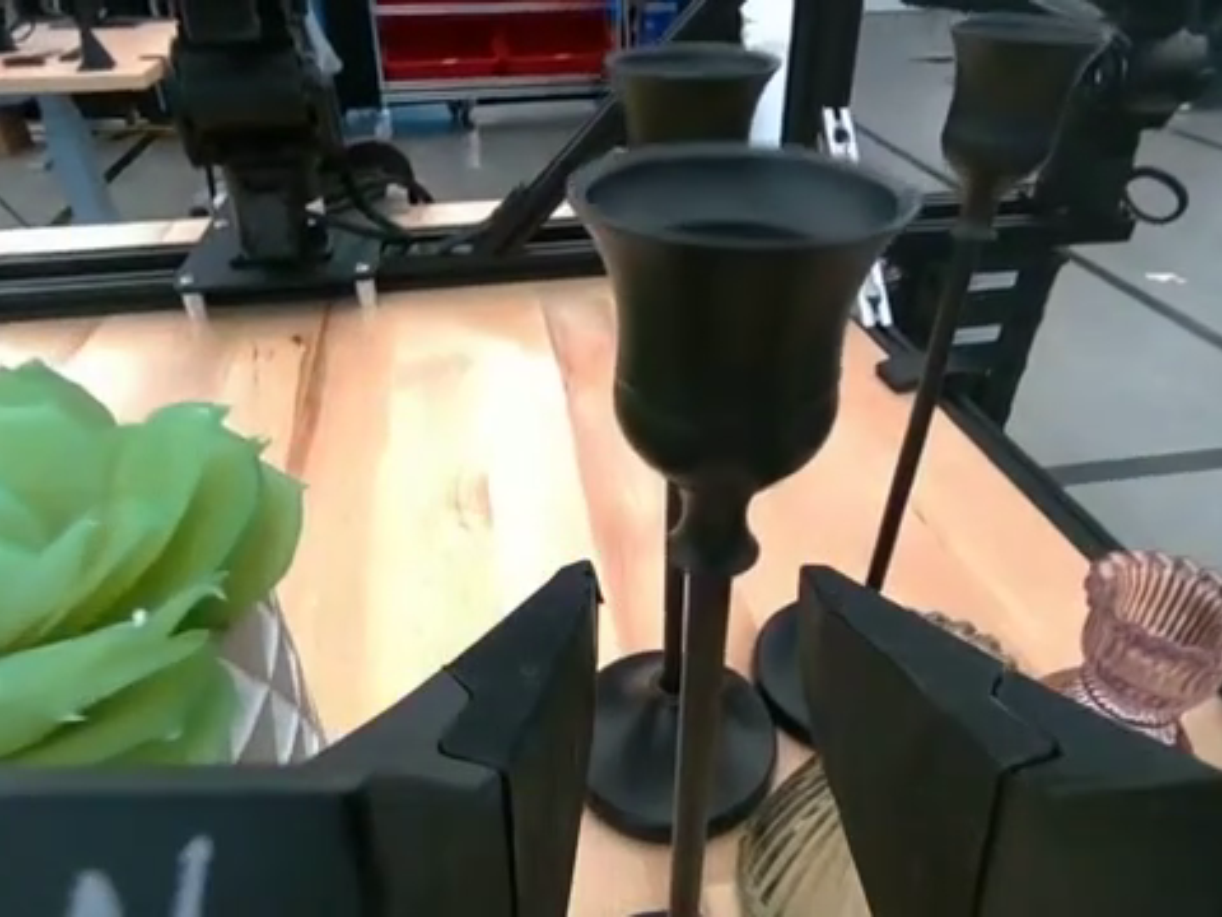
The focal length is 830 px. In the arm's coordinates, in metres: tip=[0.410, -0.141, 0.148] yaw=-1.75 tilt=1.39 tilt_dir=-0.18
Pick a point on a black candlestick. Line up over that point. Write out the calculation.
Black candlestick: pixel (1024, 52)
Spot straight below the gripper: (703, 610)
Offset right in the picture ≈ 0.068 m
Offset up in the picture ≈ 0.099 m
Picture right, in the arm's axes = (cos(yaw), sin(yaw)) = (cos(-1.75), sin(-1.75)) = (-0.178, -0.984)
Picture up, in the arm's axes = (-sin(yaw), cos(yaw)) = (0.984, -0.178)
Move = offset right · picture right + offset up · picture up = 0.068 · (-0.178, -0.984) + 0.099 · (0.984, -0.178) = (0.085, -0.085) m
Goal = tip + move = (0.410, -0.141) + (0.085, -0.085) = (0.495, -0.226) m
Distance to move = √(0.085² + (-0.085)²) = 0.120 m
Already lined up (within 0.02 m)? 0.120 ≥ 0.02, so no
